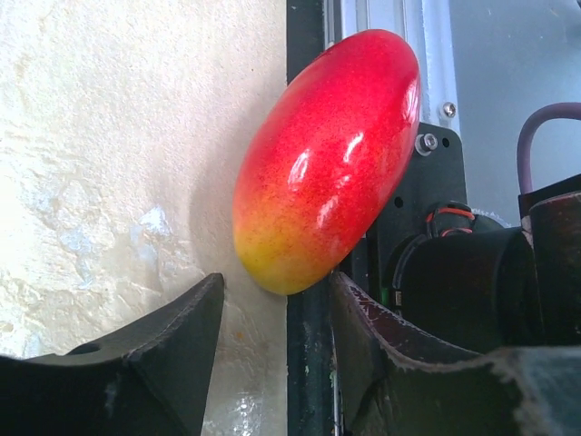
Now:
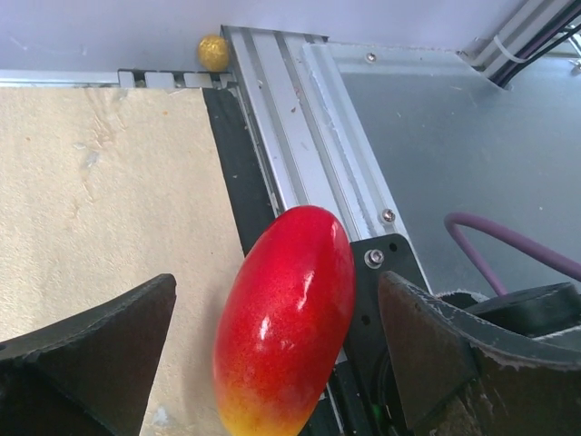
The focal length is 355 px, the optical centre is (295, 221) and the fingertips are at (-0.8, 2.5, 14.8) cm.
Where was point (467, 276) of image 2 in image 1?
[504, 204]
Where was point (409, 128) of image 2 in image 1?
[495, 33]
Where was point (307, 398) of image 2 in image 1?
[346, 240]
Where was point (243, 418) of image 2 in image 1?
[272, 242]
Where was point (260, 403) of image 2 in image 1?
[298, 228]
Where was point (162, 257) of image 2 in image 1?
[195, 50]
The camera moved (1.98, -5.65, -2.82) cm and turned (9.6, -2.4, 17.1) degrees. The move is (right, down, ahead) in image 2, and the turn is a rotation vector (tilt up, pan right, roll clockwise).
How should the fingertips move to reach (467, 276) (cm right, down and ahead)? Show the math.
Same point in image 1: (504, 204)
Lens distortion: small
Corrected for the turn = (504, 204) rotated by (-9.6, 2.4, -17.1) degrees = (517, 199)
Shift in y = 199 − 276 = -77 px
Pixels from centre = 199 − 221 = -22 px
Depth = (focal length × move down − pixels from centre × move ahead) ÷ shift = (355 × (-5.65) − (-22) × (-2.82)) ÷ (-77) = (-2005.75 − 62.04) ÷ (-77) = -2067.79 ÷ (-77) = 26.9 cm
Right of the camera ≈ 13.2 cm
Down from the camera ≈ 4.2 cm
Offset = (right, down, depth) − fingertips = (13.2, 4.2, 26.9) − (-0.8, 2.5, 14.8) = (14.0, 1.7, 12.1) cm
Between the fingers? no
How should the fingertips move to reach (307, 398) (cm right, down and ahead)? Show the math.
Same point in image 1: (346, 240)
Lens distortion: small
Corrected for the turn = (346, 240) rotated by (-9.6, 2.4, -17.1) degrees = (375, 281)
Shift in y = 281 − 398 = -117 px
Pixels from centre = 281 − 221 = 60 px
Depth = (focal length × move down − pixels from centre × move ahead) ÷ shift = (355 × (-5.65) − 60 × (-2.82)) ÷ (-117) = (-2005.75 − (-169.2)) ÷ (-117) = -1836.55 ÷ (-117) = 15.7 cm
Right of the camera = (x − centre x) × depth ÷ focal length = (307 − 295) × 15.7 ÷ 355 = 0.5 cm
Down from the camera = (y − centre y) × depth ÷ focal length = (398 − 221) × 15.7 ÷ 355 = 7.8 cm
Offset = (right, down, depth) − fingertips = (0.5, 7.8, 15.7) − (-0.8, 2.5, 14.8) = (1.3, 5.3, 0.9) cm
Between the fingers? no
